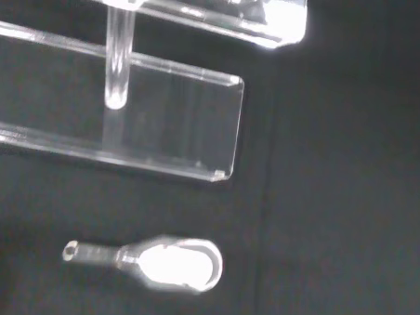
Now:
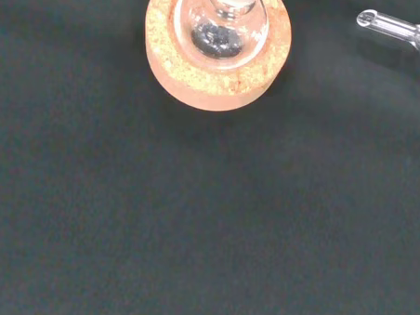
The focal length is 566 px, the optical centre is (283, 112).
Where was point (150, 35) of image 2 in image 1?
out of view
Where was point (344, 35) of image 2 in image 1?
[55, 267]
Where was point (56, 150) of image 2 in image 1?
out of view
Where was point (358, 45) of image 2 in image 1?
[70, 273]
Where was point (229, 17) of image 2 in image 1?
out of view
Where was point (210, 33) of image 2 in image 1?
out of view
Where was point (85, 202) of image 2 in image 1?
out of view
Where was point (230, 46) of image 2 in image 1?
out of view
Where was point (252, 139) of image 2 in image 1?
out of view
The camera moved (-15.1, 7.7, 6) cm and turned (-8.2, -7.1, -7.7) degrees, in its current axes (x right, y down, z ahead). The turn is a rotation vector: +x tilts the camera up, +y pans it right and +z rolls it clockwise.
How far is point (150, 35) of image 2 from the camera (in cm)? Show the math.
In image 1: out of view, so can't triangulate
Estimated depth ≈ 29.5 cm
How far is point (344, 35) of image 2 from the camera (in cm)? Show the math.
In image 1: (55, 267)
Lens distortion: small
With the camera's turn undone = (55, 267) rotated by (8.2, 7.1, 7.7) degrees = (125, 153)
Disparity in x = 125 - 344 = -219 px
Pixels from centre = 125 - 283 = -158 px
Depth = (focal length × move right - pixels from centre × move ahead) / disparity = (566 × (-15.1) - (-158) × 6) / (-219) = (-8546.6 - (-948)) / (-219) = -7598.6 / (-219) = 34.7 cm
